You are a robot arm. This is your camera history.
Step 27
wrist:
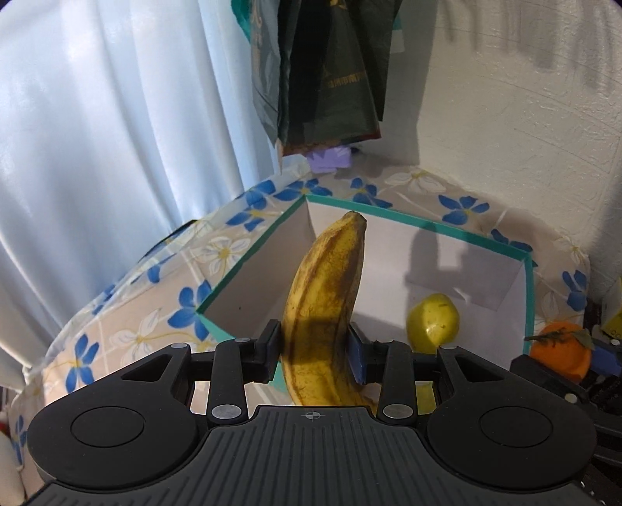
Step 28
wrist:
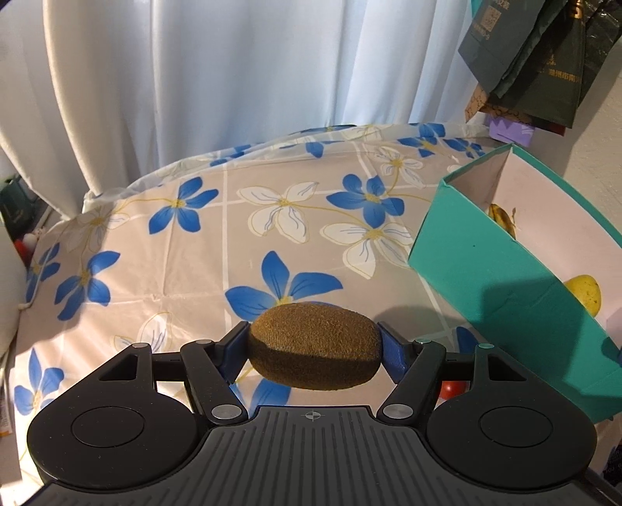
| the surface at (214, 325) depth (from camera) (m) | 0.250 |
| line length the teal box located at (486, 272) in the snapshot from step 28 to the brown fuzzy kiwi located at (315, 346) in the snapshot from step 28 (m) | 0.178 |
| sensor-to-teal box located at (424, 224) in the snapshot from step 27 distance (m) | 0.308 |
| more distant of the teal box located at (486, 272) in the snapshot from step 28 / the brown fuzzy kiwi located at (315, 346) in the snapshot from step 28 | teal box |
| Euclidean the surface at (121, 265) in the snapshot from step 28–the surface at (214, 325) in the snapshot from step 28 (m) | 0.146 |
